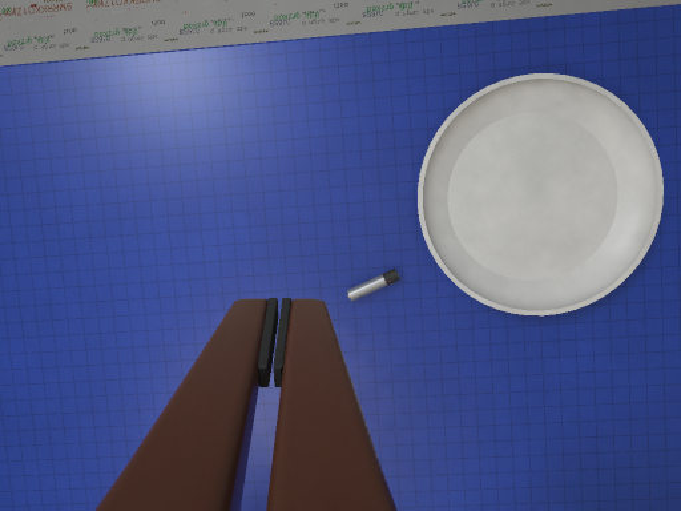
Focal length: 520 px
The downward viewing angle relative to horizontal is 85 degrees.
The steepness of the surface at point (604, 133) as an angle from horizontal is 25 degrees.
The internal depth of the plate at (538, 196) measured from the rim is 0.7 inches.
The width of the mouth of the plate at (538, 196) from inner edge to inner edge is 7.0 inches.
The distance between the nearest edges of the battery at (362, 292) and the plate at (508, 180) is 1.3 inches.
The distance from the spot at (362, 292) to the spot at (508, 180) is 5.9 inches.
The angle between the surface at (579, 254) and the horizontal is 0 degrees.
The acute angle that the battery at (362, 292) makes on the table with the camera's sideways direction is 25 degrees.
